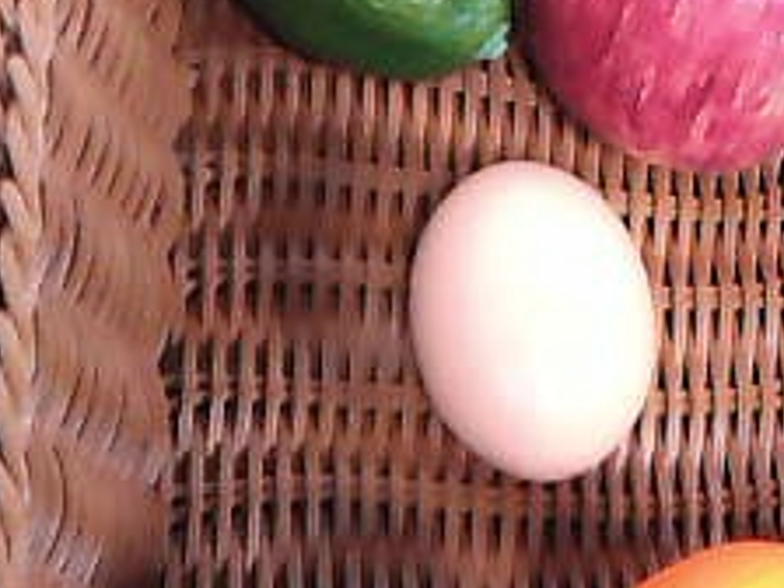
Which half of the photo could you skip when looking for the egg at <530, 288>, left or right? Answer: Left
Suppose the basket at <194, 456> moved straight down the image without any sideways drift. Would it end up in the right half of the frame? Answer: No
